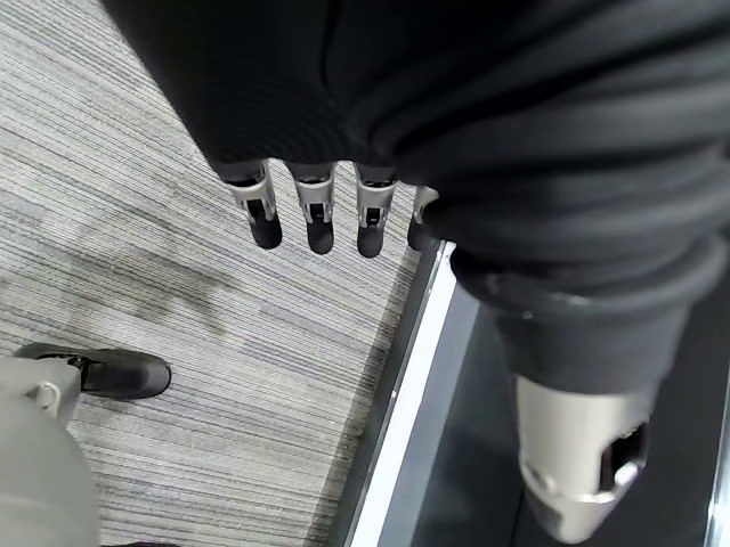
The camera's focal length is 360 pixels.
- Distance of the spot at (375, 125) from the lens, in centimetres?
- 6.2 centimeters
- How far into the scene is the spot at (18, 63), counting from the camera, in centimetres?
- 43.7 centimeters
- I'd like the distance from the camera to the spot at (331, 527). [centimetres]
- 62.4 centimeters
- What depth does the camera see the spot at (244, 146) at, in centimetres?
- 8.8 centimeters
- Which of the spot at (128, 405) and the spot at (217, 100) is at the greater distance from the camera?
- the spot at (128, 405)
